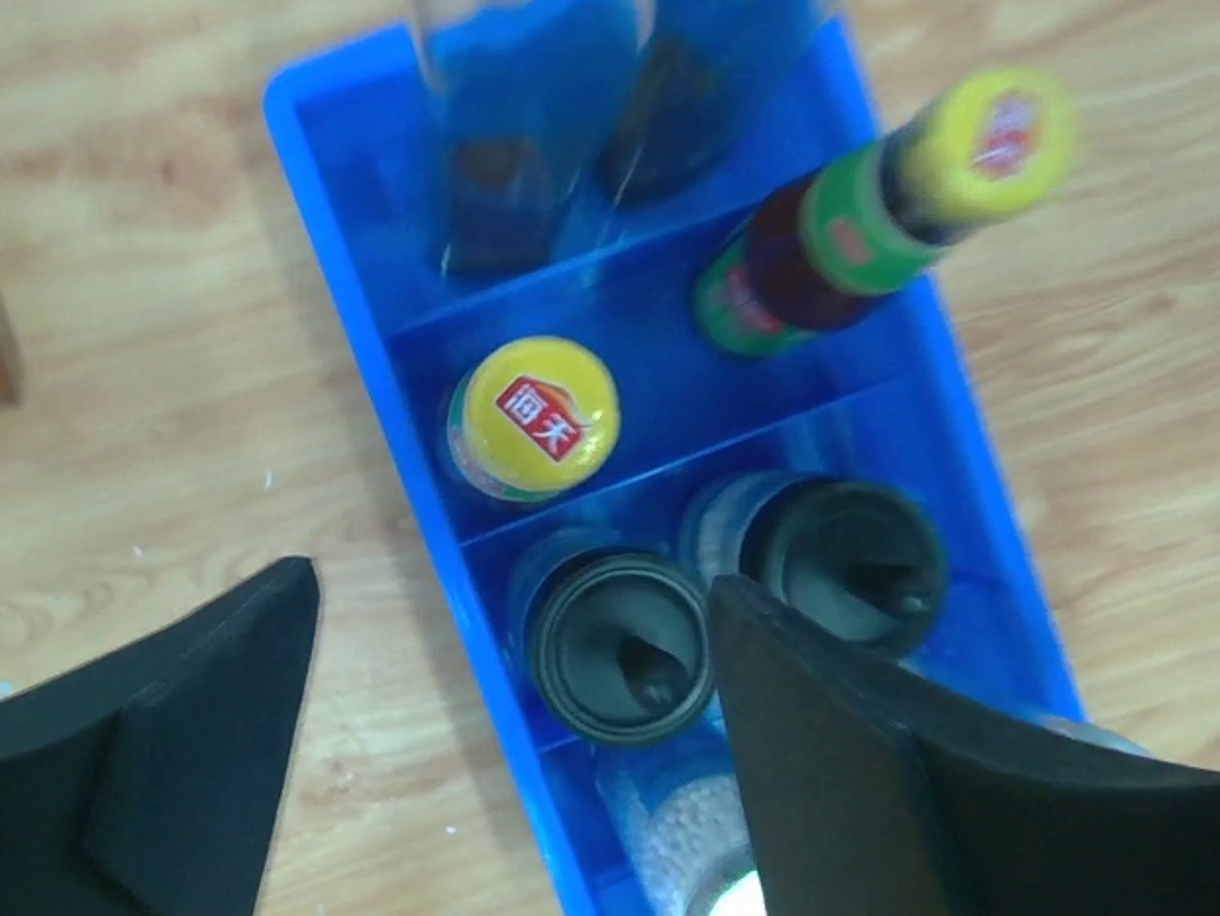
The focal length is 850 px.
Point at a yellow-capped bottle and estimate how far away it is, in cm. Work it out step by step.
Pixel: (864, 220)
Edge pixels: (848, 154), (923, 269)
Size in the image = √((923 − 848)² + (269 − 154)²) = 137 px
True size ≈ 3.6 cm
Distance = focal length × true size / size in the image = 850 × 3.6 / 137 = 22.3 cm
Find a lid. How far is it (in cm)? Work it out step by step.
Pixel: (542, 403)
Edge pixels: (463, 413), (618, 413)
Size in the image = 618 − 463 = 155 px
True size ≈ 3.3 cm
Distance = focal length × true size / size in the image = 850 × 3.3 / 155 = 18.1 cm
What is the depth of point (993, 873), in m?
0.06
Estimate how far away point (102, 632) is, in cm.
36.7
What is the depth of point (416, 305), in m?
0.37
